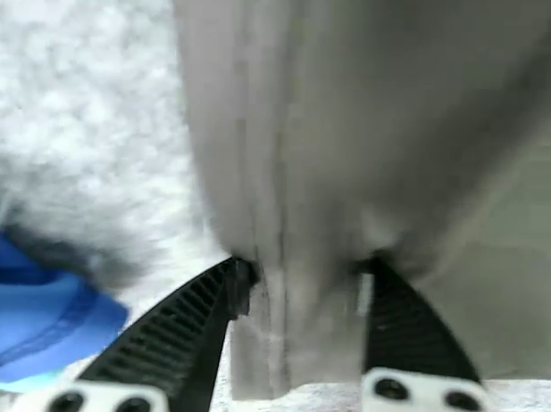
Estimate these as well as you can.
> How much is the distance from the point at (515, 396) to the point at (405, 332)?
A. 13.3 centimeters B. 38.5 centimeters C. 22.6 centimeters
A.
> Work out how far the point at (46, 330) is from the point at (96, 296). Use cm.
1.5 centimeters
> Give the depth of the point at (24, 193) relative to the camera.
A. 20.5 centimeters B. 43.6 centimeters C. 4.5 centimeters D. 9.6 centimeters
D.
